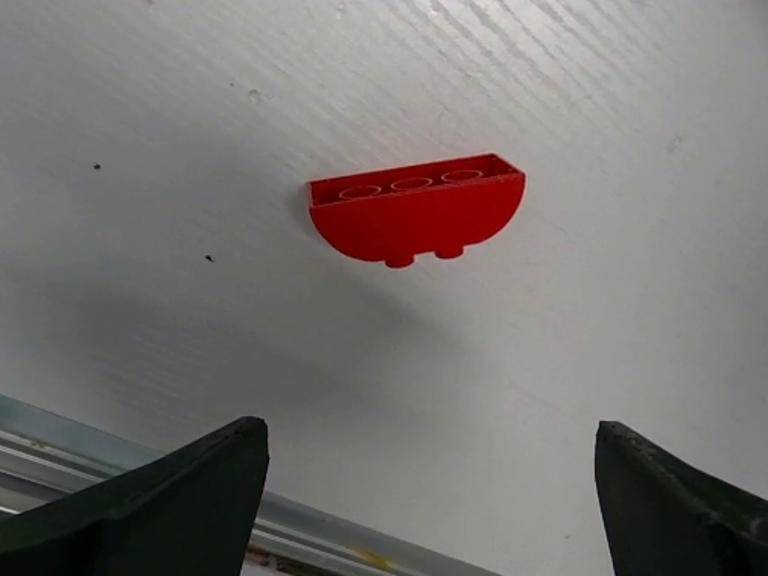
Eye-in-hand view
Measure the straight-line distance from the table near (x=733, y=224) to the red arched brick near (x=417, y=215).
137 millimetres
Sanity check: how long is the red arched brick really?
61 millimetres
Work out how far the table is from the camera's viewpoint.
236 millimetres
